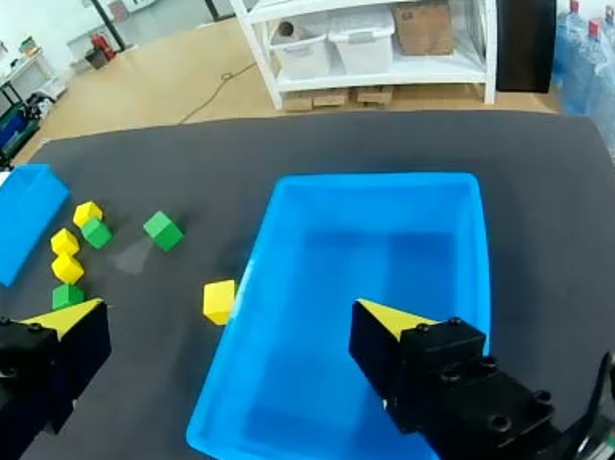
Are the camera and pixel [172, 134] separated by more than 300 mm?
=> Yes.
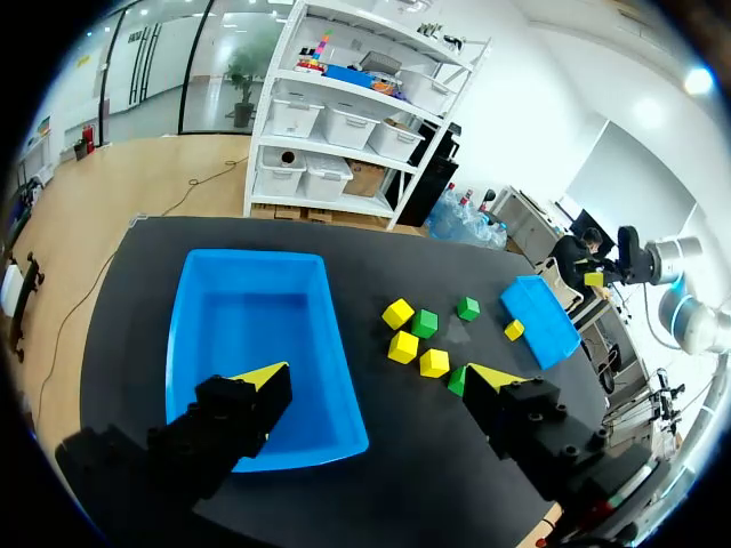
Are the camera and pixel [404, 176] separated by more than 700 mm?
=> Yes.
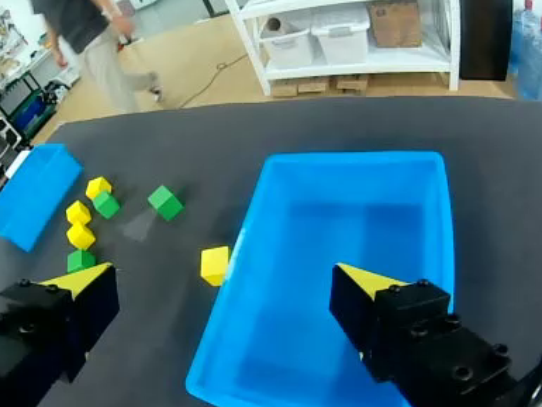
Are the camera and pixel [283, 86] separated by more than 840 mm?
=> Yes.
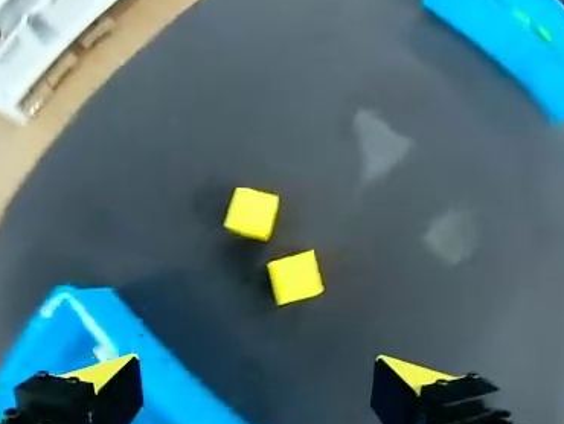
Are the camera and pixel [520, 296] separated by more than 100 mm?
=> Yes.
